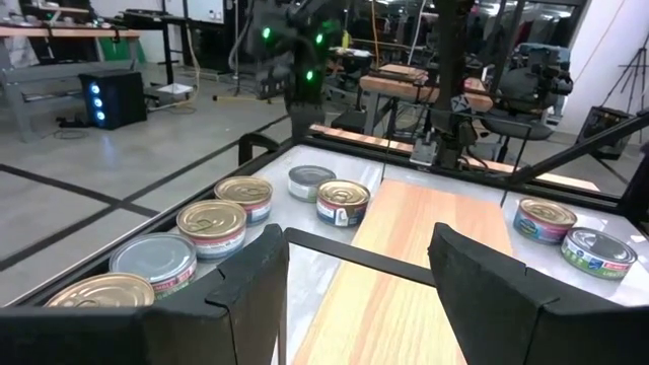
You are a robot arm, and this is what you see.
Prompt: If I'm looking through this camera, how far away is the spot at pixel column 217, row 146 (m)?
Response: 3.4

Prompt: What is the depth value of the spot at pixel column 30, row 198 (m)?
Response: 2.2

Prompt: Along the viewing direction, how far away is the spot at pixel column 528, row 67 (m)?
Response: 2.3

Prompt: Could you estimate how far the spot at pixel column 341, row 123 is from the camera (m)?
Response: 2.6

Prompt: Estimate the distance that separates the spot at pixel column 18, row 131 and the spot at pixel column 30, row 198. In m, please.
Response: 1.6

Prompt: What is the depth value of the spot at pixel column 529, row 209 (m)?
Response: 0.6

